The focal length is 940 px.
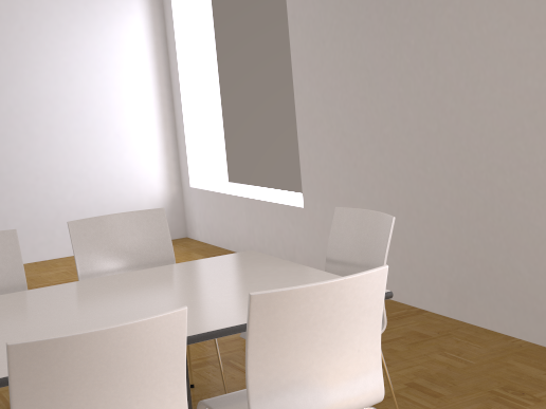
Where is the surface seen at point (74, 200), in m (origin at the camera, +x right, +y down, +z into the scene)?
(-1.83, -0.04, 8.99)

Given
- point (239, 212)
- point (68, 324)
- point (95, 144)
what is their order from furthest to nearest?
point (95, 144) → point (239, 212) → point (68, 324)

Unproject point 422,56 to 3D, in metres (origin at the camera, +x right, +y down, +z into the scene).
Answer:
(0.89, -0.88, 5.51)

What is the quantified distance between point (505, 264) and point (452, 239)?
48 centimetres

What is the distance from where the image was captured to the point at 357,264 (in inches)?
159

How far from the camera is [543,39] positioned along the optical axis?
180 inches

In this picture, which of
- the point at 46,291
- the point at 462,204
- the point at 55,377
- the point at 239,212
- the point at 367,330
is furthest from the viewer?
the point at 239,212

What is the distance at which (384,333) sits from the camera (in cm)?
543

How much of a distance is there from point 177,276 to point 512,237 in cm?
195

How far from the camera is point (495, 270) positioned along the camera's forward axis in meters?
5.16

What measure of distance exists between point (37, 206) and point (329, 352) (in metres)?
6.41

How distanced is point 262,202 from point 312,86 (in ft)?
4.51

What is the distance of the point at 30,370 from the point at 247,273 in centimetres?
161

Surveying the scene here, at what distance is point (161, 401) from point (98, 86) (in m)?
6.67

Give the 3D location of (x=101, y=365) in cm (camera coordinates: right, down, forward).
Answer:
(-45, 42, 252)

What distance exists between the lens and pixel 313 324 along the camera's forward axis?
2808 mm

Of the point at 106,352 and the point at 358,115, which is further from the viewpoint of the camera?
the point at 358,115

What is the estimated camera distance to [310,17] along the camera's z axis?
21.8ft

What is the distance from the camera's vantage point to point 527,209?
15.9 ft

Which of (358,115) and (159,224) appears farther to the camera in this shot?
(358,115)

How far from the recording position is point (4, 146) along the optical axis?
8.68 metres

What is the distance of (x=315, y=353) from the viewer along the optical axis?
9.36 ft

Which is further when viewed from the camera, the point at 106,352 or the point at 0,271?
the point at 0,271
